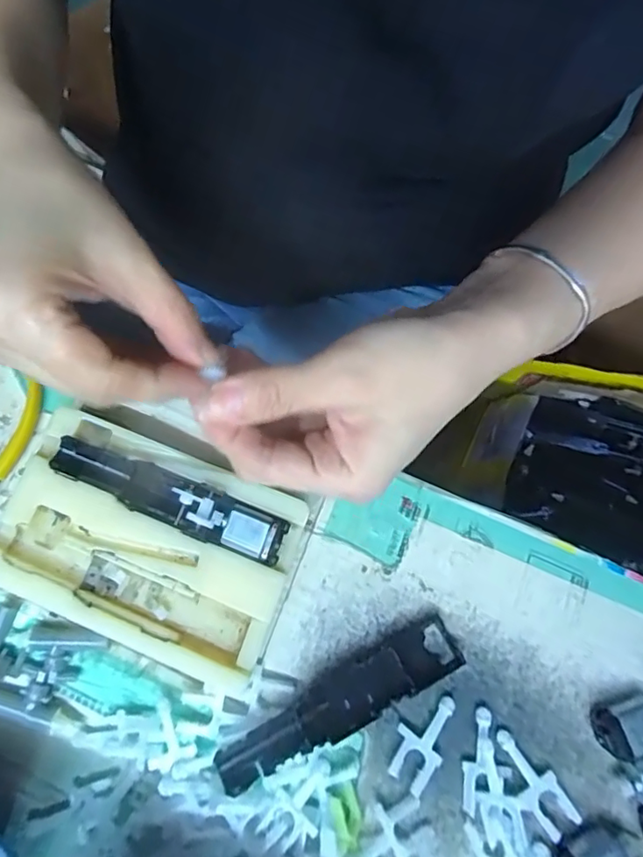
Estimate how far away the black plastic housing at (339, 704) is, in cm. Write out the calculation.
Opposite edges: (220, 775), (449, 633)
Physical span ≈ 12.3 cm
Apparent span = √((449 - 220)² + (775 - 633)²) = 269 px
Focal length ≈ 520 px
Depth = focal length · physical span / apparent span = 520 · 12.3 / 269 = 23.8 cm
